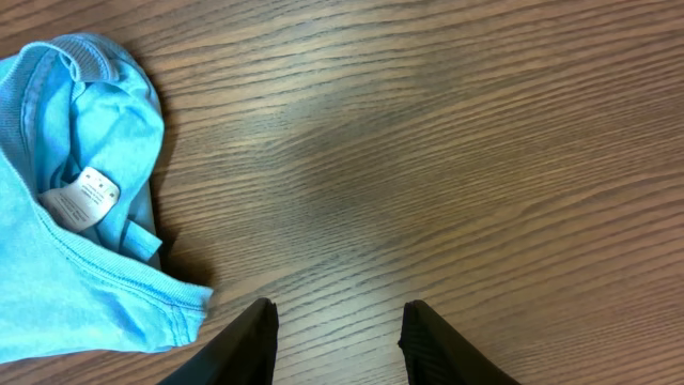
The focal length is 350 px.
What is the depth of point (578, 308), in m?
0.275
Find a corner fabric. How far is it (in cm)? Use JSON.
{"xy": [89, 298], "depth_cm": 21.4}
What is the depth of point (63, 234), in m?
0.195
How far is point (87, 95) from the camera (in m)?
0.207
